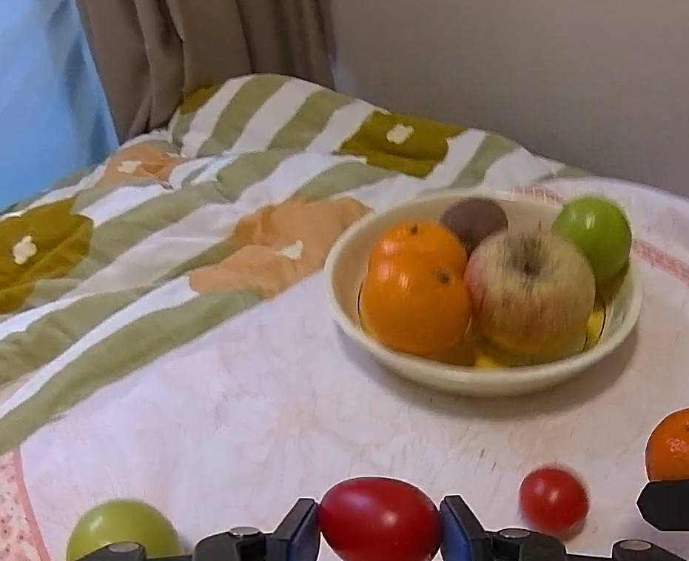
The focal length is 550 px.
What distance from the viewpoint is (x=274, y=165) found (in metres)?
0.91

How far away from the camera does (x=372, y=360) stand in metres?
0.33

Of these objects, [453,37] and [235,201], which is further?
[453,37]

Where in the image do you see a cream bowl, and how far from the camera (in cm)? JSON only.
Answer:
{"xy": [539, 377], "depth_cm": 25.6}

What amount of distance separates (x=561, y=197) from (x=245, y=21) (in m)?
1.14

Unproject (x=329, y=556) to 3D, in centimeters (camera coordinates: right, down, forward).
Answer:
(-0.8, 12.3, 22.6)

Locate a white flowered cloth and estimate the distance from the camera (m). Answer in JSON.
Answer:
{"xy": [258, 407], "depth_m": 0.307}

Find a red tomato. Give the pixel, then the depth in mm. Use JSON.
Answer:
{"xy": [380, 525], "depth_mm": 127}

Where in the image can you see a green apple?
[121, 529]

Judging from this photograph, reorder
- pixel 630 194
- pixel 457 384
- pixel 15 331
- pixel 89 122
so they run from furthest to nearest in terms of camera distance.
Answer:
pixel 89 122 → pixel 15 331 → pixel 630 194 → pixel 457 384

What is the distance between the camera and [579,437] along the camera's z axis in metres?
0.26

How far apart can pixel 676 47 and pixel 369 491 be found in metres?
0.96

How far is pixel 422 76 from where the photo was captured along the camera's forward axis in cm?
129.0

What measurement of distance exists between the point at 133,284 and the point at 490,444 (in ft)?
2.04

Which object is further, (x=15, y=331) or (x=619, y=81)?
(x=619, y=81)

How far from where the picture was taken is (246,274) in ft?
2.41

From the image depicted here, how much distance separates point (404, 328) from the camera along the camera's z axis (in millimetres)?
270

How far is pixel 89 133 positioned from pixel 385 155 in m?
0.87

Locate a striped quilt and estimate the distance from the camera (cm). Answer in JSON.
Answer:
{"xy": [21, 288], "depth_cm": 76.9}

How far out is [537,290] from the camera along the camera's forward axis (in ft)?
0.88

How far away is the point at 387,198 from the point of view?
0.84m

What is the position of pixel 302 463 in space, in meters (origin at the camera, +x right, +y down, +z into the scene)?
(-0.022, 0.093, 0.272)
